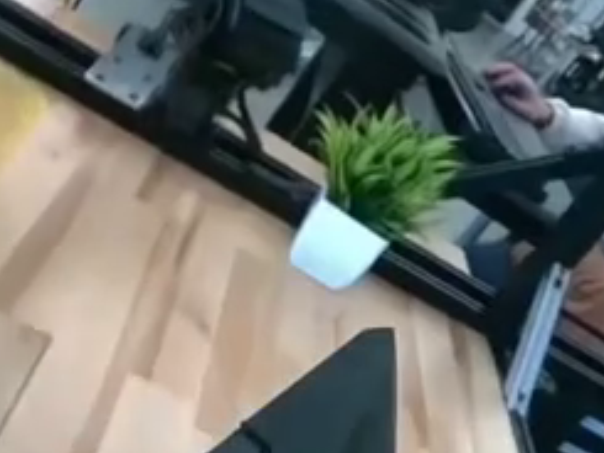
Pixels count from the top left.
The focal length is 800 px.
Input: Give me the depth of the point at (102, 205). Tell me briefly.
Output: The point at (102, 205) has a depth from the camera of 0.601 m.
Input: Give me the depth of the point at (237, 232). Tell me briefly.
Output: The point at (237, 232) has a depth from the camera of 0.677 m.
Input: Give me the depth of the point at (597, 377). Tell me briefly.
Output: The point at (597, 377) has a depth from the camera of 0.813 m.
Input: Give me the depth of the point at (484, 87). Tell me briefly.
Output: The point at (484, 87) has a depth from the camera of 1.373 m.
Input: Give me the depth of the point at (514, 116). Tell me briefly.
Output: The point at (514, 116) has a depth from the camera of 1.337 m.
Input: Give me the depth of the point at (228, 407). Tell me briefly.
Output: The point at (228, 407) has a depth from the camera of 0.500 m.
